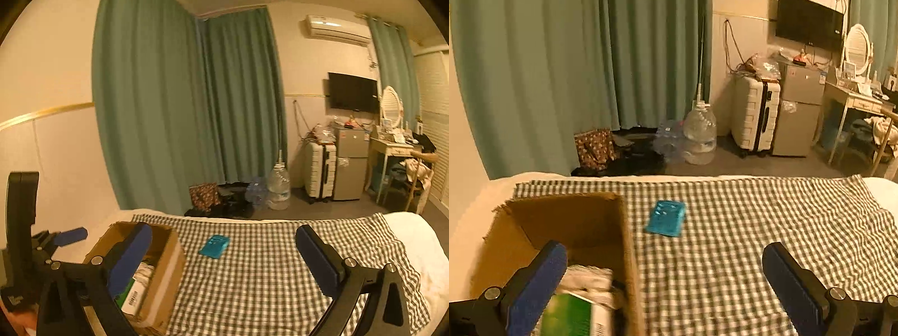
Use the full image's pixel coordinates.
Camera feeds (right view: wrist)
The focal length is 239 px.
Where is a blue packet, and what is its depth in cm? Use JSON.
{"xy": [667, 218], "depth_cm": 50.4}
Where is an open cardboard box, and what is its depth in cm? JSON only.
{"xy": [581, 220], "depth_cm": 38.8}
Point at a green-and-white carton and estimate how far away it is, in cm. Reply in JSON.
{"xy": [575, 332], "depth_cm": 19.3}
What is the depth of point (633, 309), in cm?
22.6
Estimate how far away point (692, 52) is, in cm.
179.4
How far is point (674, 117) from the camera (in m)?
2.114
